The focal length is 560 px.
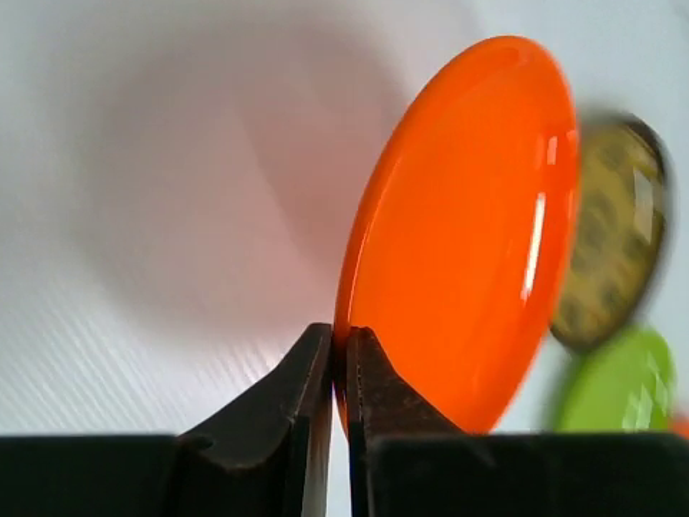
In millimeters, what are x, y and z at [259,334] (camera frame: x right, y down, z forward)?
(-37, 33, 244)

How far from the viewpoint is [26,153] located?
7.27 inches

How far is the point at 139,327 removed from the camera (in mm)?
214

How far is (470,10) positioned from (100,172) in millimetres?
198

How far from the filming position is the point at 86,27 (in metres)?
0.189

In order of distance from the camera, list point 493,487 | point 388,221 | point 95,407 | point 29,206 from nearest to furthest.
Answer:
1. point 493,487
2. point 388,221
3. point 29,206
4. point 95,407

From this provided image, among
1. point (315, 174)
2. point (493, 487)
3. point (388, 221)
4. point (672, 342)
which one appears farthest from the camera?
point (672, 342)

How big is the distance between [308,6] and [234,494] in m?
0.225

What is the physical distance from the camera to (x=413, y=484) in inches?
1.24

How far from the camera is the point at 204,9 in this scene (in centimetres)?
21.0

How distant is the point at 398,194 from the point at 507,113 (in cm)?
6.0

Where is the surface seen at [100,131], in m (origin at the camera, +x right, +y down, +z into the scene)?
(-0.084, -0.044, 0.196)

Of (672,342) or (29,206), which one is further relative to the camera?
(672,342)

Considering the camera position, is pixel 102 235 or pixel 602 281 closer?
pixel 102 235

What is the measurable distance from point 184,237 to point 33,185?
0.054 metres

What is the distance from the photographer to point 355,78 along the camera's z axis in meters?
0.253

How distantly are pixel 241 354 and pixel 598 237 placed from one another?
266 millimetres

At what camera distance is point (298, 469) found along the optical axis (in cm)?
7.2

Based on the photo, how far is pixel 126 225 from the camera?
20.6 centimetres

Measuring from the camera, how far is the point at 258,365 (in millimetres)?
246

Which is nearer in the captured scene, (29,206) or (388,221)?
(388,221)

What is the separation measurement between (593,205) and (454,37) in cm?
16.2

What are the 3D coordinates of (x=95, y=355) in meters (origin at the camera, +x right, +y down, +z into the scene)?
(-0.091, 0.036, 0.207)
